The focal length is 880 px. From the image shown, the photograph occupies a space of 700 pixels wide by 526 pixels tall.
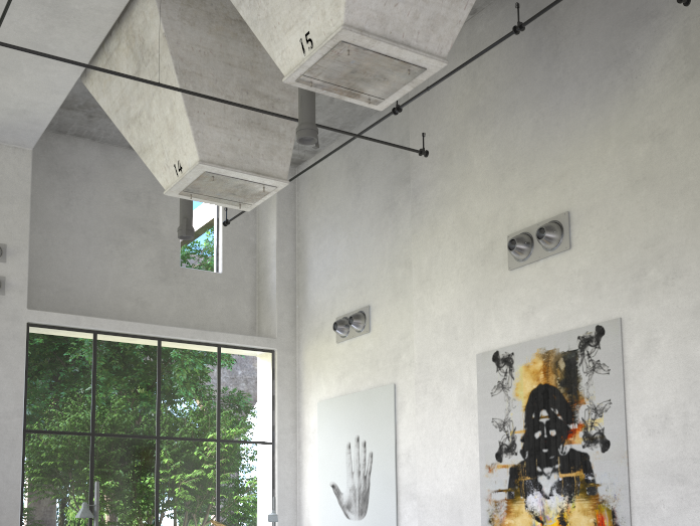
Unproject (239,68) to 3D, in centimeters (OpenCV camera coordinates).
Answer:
(-134, -230, 1120)

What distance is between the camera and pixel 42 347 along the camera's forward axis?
32229 millimetres

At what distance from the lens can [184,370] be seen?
3530 centimetres

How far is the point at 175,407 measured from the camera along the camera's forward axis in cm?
3387

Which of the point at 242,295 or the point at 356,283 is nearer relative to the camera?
the point at 356,283

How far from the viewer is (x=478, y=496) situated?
441 inches

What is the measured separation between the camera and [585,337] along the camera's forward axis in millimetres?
10180

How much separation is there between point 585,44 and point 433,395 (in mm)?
4794

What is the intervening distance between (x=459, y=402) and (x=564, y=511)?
7.74 feet

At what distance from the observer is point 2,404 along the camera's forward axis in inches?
531

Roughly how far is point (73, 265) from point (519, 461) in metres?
8.83

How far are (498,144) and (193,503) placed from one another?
2407 cm

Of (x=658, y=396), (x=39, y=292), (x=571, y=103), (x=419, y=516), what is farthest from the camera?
(x=39, y=292)

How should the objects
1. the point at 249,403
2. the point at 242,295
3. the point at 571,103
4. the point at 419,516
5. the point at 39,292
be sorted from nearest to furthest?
the point at 571,103
the point at 419,516
the point at 39,292
the point at 242,295
the point at 249,403

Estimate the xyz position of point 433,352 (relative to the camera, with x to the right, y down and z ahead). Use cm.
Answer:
(118, 126, 1250)

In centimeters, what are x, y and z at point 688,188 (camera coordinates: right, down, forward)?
(346, -73, 943)

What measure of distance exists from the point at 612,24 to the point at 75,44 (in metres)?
6.64

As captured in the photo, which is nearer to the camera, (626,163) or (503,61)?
(626,163)

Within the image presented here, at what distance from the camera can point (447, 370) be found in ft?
39.9

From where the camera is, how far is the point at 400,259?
1433 cm

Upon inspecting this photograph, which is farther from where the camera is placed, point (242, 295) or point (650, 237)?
point (242, 295)

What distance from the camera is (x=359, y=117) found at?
51.8 ft

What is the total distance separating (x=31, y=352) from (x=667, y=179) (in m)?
28.0
